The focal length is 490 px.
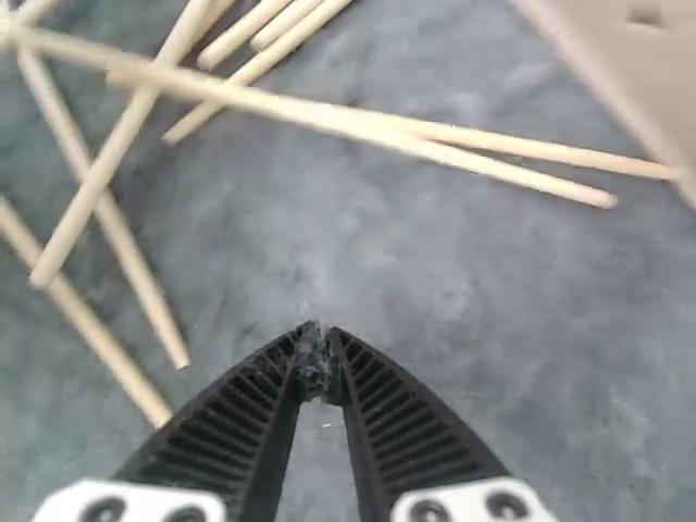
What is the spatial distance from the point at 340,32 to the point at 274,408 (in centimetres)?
13.3

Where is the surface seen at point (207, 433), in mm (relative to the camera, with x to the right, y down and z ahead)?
(-26, 33, 93)

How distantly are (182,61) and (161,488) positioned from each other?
0.474 feet

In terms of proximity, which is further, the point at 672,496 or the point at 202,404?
the point at 672,496

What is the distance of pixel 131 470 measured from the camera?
0.082 meters

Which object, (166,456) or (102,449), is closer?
(166,456)

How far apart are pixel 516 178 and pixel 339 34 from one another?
80 millimetres

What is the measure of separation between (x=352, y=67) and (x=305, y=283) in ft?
0.255

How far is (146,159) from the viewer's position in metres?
0.171

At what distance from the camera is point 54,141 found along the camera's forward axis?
17.0 centimetres

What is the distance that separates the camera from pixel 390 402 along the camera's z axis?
10.4 centimetres

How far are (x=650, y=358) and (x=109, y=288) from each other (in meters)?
0.191

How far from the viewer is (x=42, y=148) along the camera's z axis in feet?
0.556

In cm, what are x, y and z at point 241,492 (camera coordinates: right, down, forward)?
(-1.6, 3.8, 8.0)

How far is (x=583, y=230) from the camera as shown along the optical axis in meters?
0.176

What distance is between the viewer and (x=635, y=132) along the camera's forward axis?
172 mm

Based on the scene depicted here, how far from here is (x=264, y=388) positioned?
10.9cm

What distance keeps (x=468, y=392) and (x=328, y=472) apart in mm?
55

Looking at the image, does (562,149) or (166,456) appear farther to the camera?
(562,149)

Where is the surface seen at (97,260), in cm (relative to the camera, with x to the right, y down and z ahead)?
(-8.4, 0.1, 16.9)

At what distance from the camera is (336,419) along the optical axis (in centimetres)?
17.0
